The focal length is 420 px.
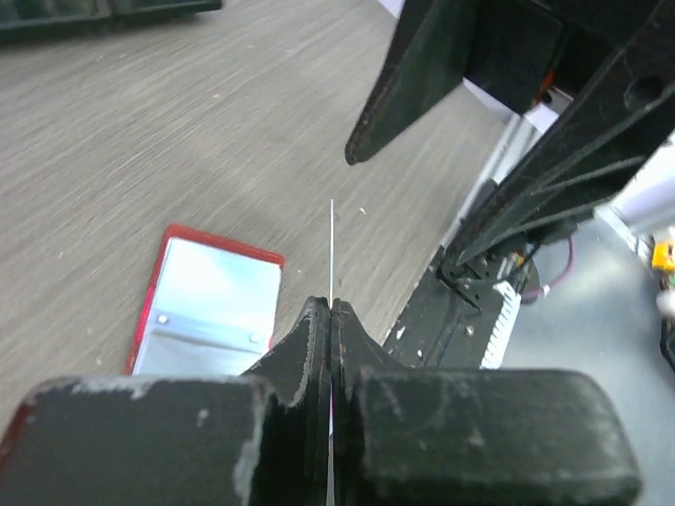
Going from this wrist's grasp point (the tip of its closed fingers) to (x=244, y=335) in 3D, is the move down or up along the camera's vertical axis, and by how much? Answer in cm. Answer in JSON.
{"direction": "down", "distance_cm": 4.7}

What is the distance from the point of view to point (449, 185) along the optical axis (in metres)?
0.542

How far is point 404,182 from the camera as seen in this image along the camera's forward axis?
1.648ft

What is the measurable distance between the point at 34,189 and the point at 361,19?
0.488 metres

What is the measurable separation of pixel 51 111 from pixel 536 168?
1.231ft

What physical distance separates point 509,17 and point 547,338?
0.444 metres

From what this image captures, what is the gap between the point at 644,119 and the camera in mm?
141

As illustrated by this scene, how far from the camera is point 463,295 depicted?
1.528ft

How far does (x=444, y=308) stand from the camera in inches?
17.82

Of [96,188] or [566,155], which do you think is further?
[96,188]

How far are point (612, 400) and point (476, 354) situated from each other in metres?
0.227

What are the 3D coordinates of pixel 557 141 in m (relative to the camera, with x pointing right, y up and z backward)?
(0.071, 0.037, -0.134)

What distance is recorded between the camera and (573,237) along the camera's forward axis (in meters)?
0.628

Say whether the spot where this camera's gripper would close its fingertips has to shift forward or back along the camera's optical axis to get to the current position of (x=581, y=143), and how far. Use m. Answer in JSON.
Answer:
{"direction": "back", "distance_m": 0.019}

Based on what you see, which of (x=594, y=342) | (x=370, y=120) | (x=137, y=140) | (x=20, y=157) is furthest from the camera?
(x=594, y=342)

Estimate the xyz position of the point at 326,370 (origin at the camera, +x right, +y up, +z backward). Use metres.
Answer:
(-0.002, -0.023, -0.082)

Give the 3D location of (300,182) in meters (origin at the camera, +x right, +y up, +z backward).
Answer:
(-0.040, 0.075, -0.429)

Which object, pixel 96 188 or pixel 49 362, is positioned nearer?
pixel 49 362

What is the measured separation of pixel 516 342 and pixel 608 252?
303 millimetres

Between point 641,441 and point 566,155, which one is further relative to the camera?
point 641,441

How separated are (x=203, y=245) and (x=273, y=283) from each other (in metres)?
0.068

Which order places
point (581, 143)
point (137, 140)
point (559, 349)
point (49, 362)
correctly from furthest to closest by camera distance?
point (559, 349) > point (137, 140) > point (49, 362) > point (581, 143)

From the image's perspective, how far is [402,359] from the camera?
15.84 inches

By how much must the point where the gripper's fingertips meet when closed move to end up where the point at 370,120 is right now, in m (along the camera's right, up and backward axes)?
(0.017, 0.076, -0.027)

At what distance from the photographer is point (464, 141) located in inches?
23.50

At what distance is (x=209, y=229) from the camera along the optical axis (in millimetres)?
363

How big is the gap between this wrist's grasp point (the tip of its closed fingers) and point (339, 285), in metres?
0.253
